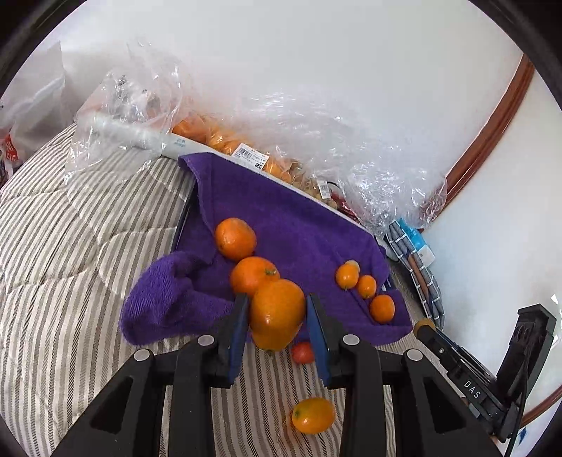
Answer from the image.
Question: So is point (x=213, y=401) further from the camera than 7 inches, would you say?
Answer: no

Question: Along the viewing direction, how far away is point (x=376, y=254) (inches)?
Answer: roughly 14.4 inches

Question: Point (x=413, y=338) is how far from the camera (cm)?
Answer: roughly 31.7 centimeters

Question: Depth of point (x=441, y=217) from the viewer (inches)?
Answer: roughly 24.1 inches

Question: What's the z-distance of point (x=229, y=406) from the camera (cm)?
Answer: roughly 12.0 centimeters

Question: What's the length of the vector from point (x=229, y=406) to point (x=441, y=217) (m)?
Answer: roughly 0.825 meters

